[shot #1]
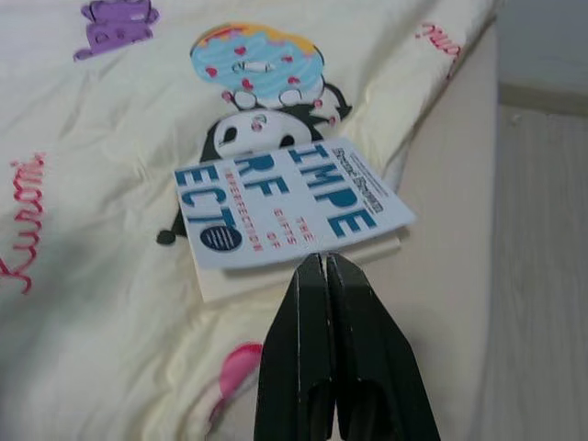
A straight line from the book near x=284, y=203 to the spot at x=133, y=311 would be 15.7 centimeters long.
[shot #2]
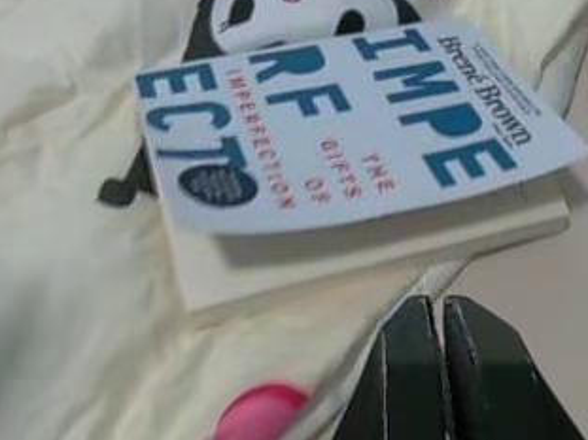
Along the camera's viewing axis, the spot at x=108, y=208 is 37.7 centimeters out.
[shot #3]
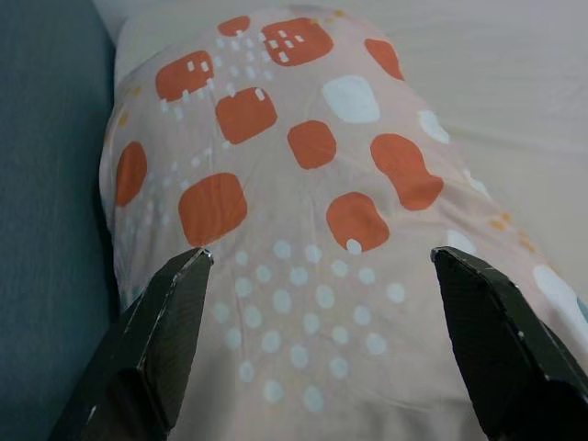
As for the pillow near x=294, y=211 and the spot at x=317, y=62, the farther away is the spot at x=317, y=62.
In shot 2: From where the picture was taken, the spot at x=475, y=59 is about 41.5 centimeters away.
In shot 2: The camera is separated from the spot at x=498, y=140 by 36.8 centimeters.
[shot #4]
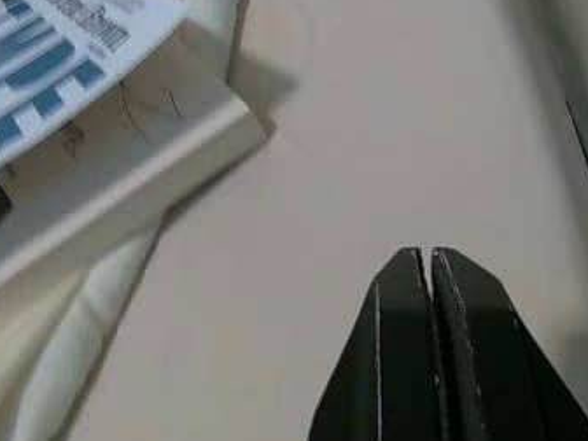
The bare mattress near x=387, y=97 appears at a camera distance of 26.1 centimeters.
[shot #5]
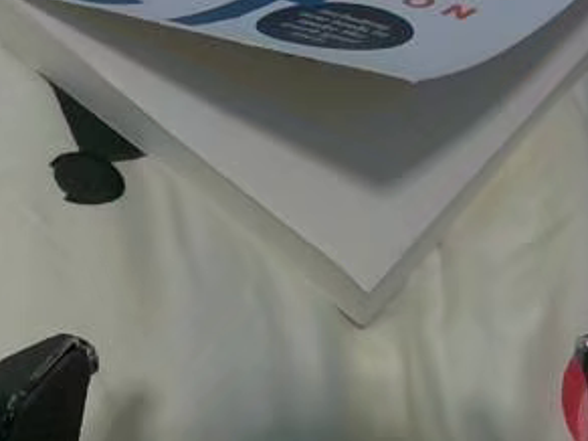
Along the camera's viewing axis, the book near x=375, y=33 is 18.3 centimeters out.
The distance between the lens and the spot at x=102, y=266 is 17.7 centimeters.
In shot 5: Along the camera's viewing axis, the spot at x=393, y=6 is 19.8 centimeters out.
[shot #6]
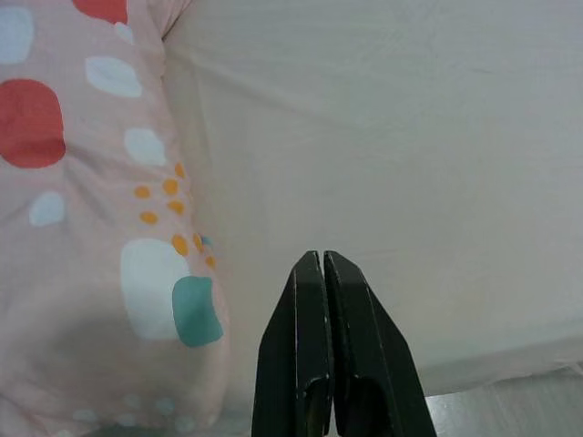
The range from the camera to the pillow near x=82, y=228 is 25.5 centimeters.
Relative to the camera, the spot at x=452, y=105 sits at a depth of 44.3 centimeters.
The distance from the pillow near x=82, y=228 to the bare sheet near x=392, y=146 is 31.4 centimeters.
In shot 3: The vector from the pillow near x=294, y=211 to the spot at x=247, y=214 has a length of 3.8 centimeters.
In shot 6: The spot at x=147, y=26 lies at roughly 36.7 centimeters from the camera.
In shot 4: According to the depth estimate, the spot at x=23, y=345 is 23.5 centimeters from the camera.
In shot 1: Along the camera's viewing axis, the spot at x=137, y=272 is 32.2 centimeters out.
